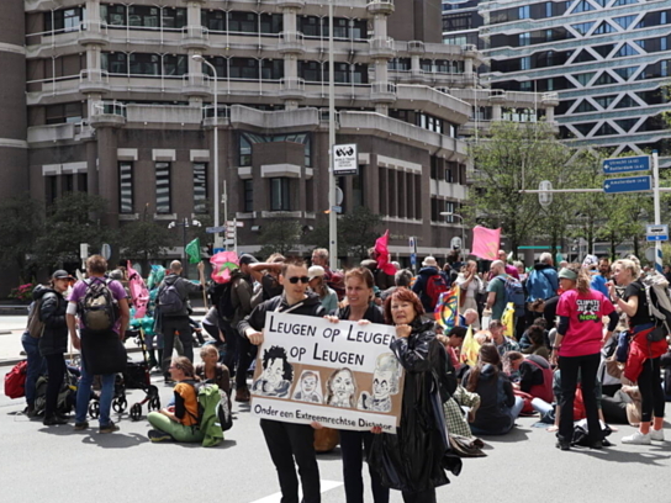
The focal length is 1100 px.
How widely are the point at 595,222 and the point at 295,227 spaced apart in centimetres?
2266

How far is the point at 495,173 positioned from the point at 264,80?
15630 mm

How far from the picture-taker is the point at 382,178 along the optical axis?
6642cm

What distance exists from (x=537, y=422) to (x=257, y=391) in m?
6.20

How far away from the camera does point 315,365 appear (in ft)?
22.8

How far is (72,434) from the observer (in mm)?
11785

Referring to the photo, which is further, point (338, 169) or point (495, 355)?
point (338, 169)

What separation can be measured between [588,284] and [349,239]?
50.4m

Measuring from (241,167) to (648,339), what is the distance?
2160 inches

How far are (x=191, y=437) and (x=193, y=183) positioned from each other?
5309 cm

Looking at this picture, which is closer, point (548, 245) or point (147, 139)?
point (147, 139)

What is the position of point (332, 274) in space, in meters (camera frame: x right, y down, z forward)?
(-0.04, 0.31, 14.74)

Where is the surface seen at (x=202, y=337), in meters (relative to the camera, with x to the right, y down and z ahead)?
(-2.53, 1.64, 20.88)

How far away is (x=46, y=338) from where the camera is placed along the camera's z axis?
39.6ft

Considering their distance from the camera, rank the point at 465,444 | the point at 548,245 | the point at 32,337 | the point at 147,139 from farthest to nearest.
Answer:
the point at 548,245, the point at 147,139, the point at 32,337, the point at 465,444

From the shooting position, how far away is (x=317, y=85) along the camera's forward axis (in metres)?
70.6

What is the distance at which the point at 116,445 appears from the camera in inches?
433

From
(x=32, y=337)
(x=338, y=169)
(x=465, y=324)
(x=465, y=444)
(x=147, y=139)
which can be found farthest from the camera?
(x=147, y=139)

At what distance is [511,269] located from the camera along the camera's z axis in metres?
20.4

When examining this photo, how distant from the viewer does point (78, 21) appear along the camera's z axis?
6672 cm

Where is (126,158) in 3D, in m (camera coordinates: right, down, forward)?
(-11.88, -5.27, 62.76)

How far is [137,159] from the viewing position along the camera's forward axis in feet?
206

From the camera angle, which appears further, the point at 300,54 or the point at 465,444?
the point at 300,54
